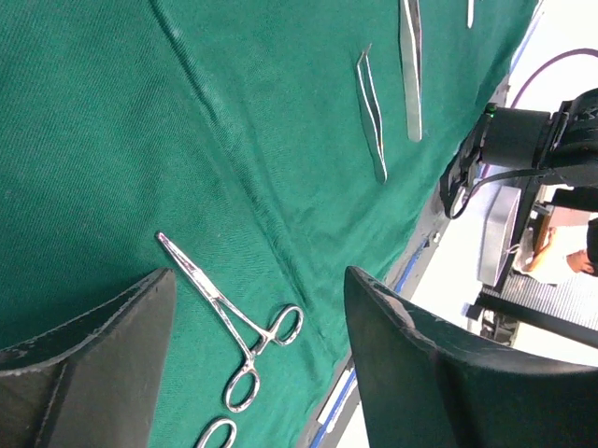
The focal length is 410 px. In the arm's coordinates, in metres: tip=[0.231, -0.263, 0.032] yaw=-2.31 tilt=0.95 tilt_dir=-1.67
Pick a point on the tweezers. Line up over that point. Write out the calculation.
Tweezers: pixel (369, 91)
Spot straight below the gripper: (209, 255)
Gap right in the image: about 0.124 m
Gap up in the image: about 0.059 m
Image right, in the arm's axes = (cos(yaw), sin(yaw)) = (cos(-2.31), sin(-2.31)) = (-0.674, -0.739)
Image up, in the arm's axes = (-sin(yaw), cos(yaw)) = (0.739, -0.674)
Move = gap right * image right + gap up * image up = 0.124 * (-0.674, -0.739) + 0.059 * (0.739, -0.674) = (-0.040, -0.131) m
Goal = tip + move = (0.231, -0.263) + (-0.040, -0.131) = (0.191, -0.394) m
Length of the move = sqrt((-0.040)^2 + (-0.131)^2) = 0.137 m
Lined up already (within 0.02 m)? 0.137 >= 0.02, so no
